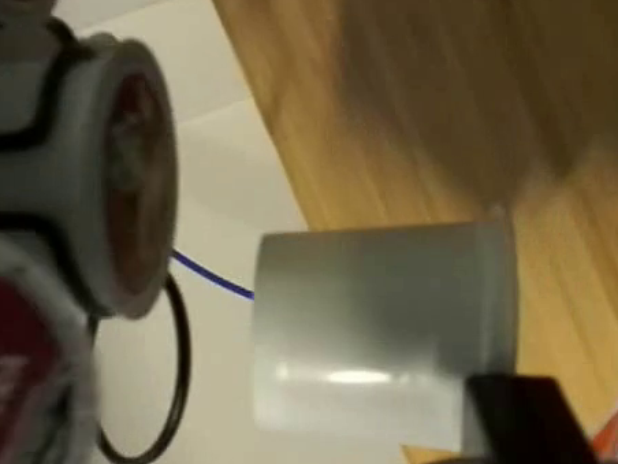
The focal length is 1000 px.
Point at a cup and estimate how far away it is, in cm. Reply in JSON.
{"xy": [375, 331], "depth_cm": 17.7}
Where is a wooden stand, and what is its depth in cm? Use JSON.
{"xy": [401, 15], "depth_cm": 25.7}
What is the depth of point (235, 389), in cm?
88.6
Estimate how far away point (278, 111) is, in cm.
31.1
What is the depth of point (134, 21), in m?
0.878
